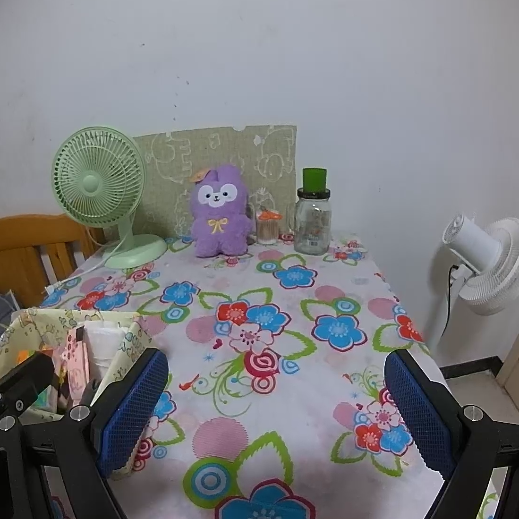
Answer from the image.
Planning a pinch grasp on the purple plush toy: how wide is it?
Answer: ~127 millimetres
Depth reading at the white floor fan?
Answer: ~593 millimetres
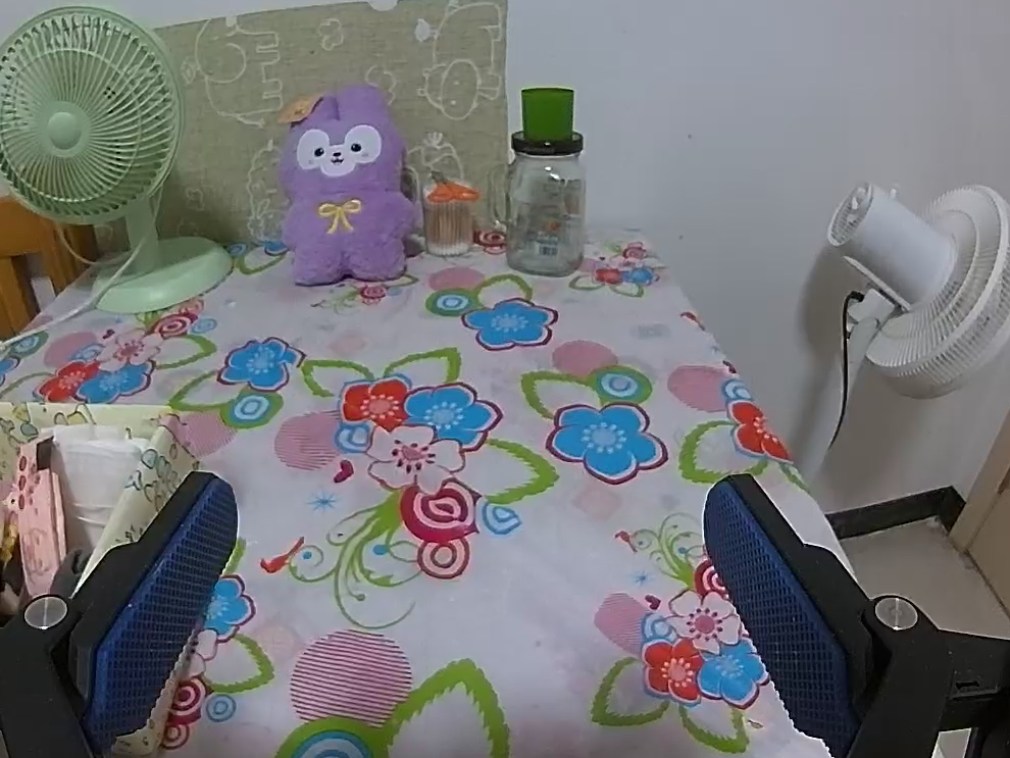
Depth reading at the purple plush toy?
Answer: ~626 millimetres
